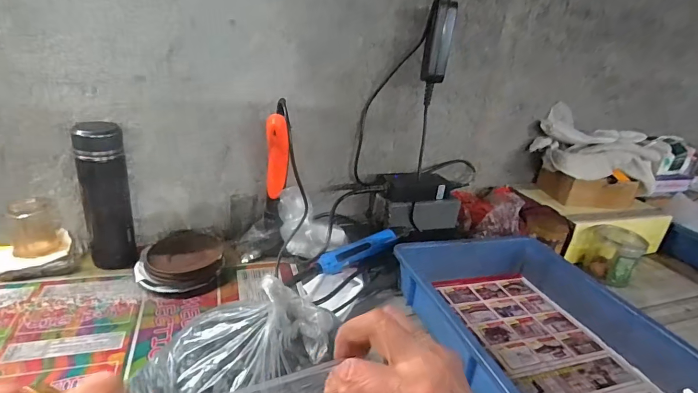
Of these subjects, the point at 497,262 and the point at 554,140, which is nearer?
the point at 497,262

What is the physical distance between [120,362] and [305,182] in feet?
1.35

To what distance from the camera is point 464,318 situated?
1.976 feet

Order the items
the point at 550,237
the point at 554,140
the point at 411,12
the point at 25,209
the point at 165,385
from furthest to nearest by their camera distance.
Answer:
the point at 554,140 > the point at 550,237 > the point at 411,12 > the point at 25,209 > the point at 165,385

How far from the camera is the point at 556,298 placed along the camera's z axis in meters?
0.69

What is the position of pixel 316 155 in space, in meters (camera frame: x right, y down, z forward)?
(-0.063, -0.078, 0.723)

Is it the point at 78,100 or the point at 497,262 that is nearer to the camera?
the point at 78,100

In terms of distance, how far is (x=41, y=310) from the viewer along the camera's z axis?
1.653 feet

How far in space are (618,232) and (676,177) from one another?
0.39 metres

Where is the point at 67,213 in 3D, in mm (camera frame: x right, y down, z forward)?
(-465, 27, 611)

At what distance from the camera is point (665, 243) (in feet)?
2.97

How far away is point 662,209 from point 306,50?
0.91 m

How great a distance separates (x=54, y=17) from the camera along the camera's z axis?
1.654ft

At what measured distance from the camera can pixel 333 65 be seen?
2.186 feet

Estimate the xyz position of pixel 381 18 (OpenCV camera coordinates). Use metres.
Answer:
(0.056, -0.314, 0.669)

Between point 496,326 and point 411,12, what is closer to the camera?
point 496,326

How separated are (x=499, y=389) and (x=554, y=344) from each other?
0.715ft

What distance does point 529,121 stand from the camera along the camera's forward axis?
0.89 meters

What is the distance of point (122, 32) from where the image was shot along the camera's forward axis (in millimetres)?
538

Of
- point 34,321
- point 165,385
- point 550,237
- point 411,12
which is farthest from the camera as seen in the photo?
point 550,237

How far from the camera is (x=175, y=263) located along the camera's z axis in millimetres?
597

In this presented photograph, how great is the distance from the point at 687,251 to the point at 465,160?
52.3 cm

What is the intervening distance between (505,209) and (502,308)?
8.35 inches
